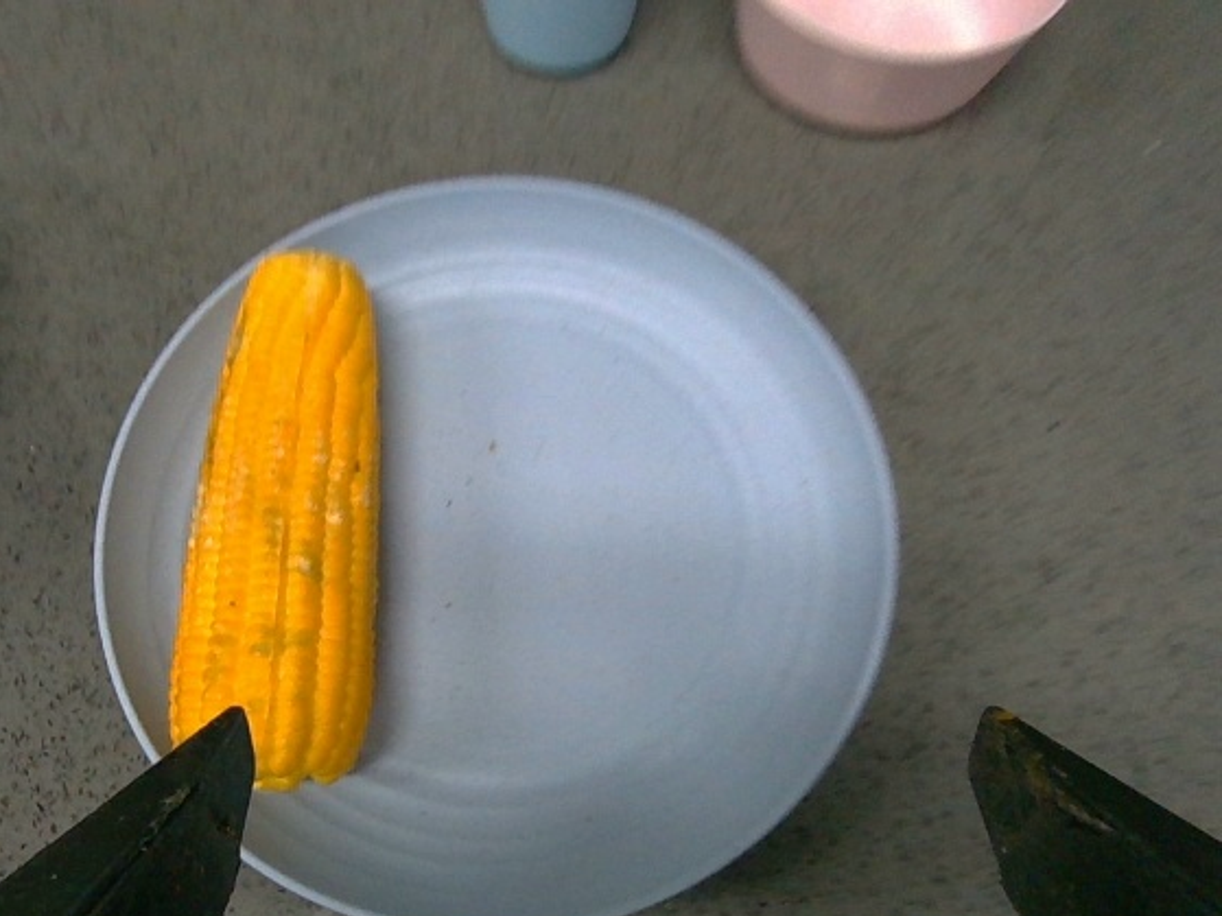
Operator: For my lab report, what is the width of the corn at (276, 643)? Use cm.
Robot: 4.8 cm
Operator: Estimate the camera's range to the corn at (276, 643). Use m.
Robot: 0.213 m
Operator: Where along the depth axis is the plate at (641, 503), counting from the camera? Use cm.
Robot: 26.8 cm
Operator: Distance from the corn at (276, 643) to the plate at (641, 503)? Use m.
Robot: 0.117 m
